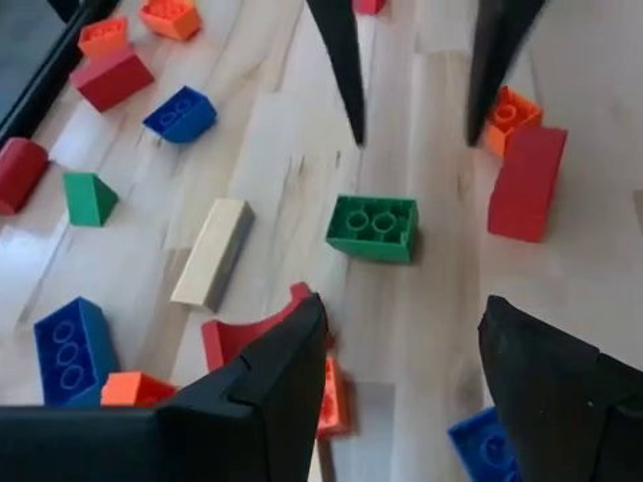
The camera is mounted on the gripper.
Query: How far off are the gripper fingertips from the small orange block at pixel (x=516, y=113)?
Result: 207 millimetres
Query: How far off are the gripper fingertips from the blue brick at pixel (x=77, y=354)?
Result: 223 millimetres
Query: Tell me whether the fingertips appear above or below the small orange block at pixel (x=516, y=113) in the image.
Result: below
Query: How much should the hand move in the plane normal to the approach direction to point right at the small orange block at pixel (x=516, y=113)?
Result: right by 85 millimetres and up by 41 millimetres
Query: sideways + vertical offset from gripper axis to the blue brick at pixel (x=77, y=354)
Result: left by 172 millimetres and down by 86 millimetres
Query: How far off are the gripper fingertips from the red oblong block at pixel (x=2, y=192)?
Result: 376 millimetres
